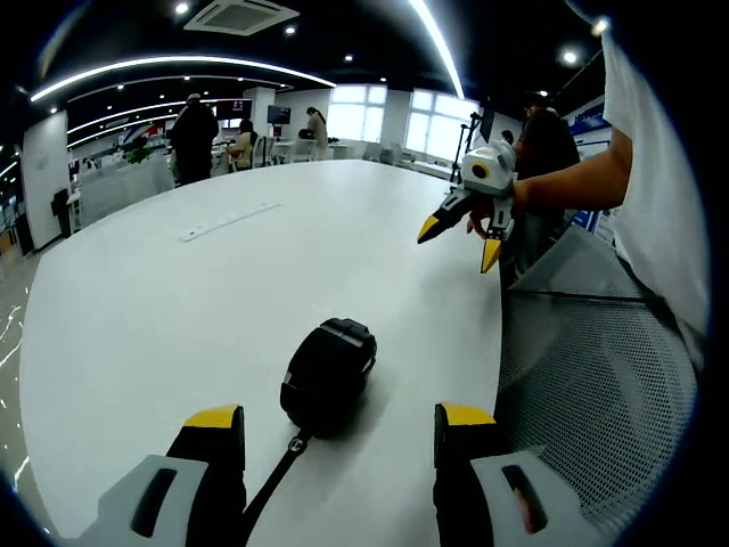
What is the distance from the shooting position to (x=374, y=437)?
0.582ft

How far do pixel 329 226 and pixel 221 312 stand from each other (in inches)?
12.83

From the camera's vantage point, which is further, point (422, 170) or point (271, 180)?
point (422, 170)

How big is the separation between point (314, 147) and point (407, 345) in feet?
14.641

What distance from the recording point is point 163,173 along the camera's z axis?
751 mm

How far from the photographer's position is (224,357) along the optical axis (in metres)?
0.220

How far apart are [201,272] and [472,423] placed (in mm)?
390

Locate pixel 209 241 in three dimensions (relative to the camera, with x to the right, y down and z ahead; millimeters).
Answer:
(-284, -98, 415)

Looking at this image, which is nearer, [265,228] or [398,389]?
[398,389]

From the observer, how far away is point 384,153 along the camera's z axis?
4257 mm

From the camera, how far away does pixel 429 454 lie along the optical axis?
165 millimetres

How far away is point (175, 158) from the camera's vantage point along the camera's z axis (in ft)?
7.417

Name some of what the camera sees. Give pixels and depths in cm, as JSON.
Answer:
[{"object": "tape measure", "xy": [327, 373], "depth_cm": 14.6}]

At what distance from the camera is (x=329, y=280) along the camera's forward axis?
35.3cm

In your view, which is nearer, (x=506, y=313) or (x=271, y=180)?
(x=506, y=313)

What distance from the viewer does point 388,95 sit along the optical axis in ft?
14.186

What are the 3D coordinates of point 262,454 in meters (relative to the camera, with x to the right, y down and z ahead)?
(-0.071, 0.131, 0.151)

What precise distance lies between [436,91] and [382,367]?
611.6cm
